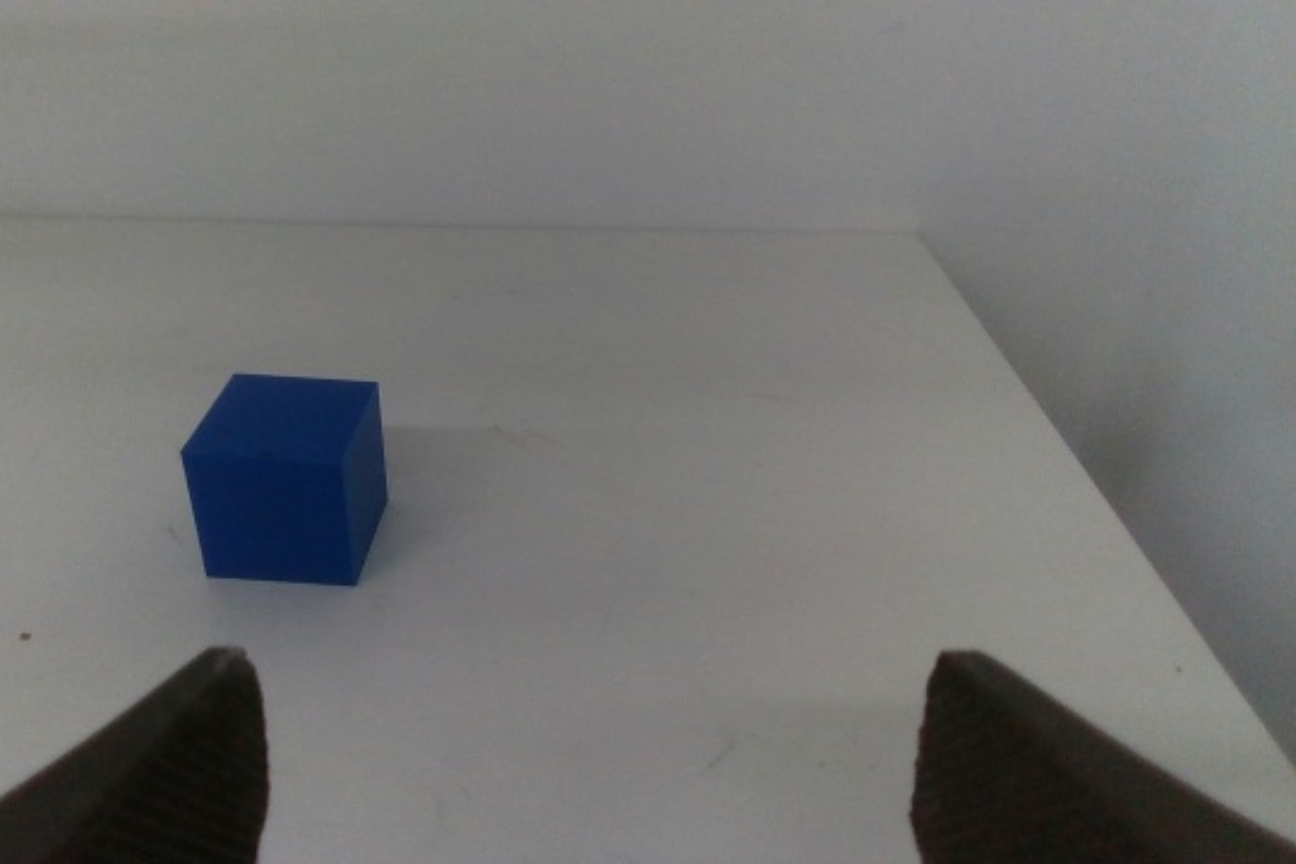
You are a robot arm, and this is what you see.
> Would the blue cube seen at column 286, row 445 go between two walls 30 millimeters apart? Return a boolean.
false
